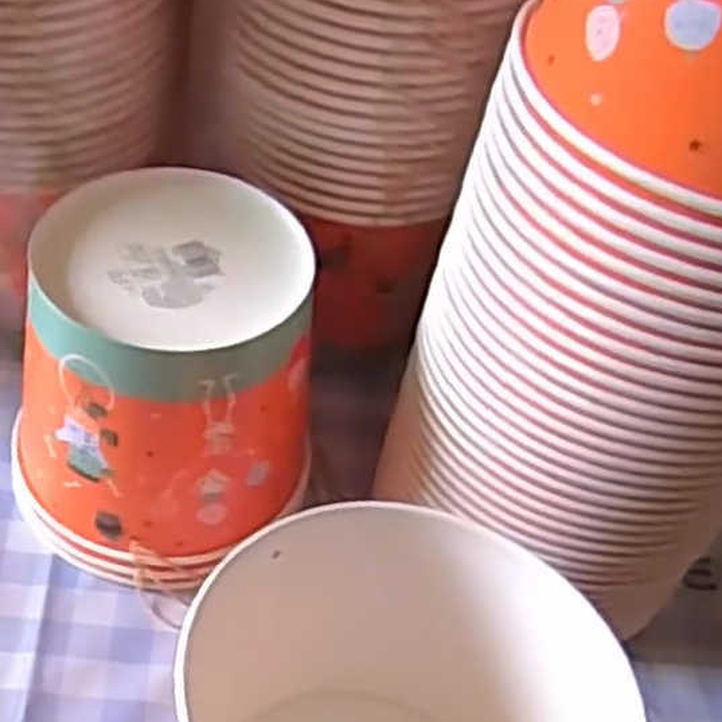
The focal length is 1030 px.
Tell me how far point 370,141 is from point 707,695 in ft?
1.086

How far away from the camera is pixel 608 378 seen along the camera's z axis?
44.7 centimetres

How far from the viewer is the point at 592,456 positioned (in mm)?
464

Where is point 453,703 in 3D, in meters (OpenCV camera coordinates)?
(0.041, 0.153, 0.462)

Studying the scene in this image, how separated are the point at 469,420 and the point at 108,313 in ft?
0.574

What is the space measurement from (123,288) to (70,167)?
10.7cm

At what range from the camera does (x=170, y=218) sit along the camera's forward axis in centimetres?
50.8

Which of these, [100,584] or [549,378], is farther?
[100,584]

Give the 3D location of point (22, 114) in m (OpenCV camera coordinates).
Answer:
(-0.172, -0.125, 0.518)

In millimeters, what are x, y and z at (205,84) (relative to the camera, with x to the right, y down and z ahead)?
(-84, -144, 551)

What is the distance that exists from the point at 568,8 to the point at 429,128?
152mm

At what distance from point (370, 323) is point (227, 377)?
18.8 centimetres

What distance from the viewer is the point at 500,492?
493 mm

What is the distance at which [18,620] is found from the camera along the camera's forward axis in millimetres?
501

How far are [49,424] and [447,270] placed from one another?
20.1 centimetres

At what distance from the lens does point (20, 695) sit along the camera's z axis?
18.54 inches

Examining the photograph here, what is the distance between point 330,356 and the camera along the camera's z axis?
641 mm

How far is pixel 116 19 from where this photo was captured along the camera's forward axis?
1.659 feet

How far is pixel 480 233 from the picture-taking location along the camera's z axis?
46.1cm
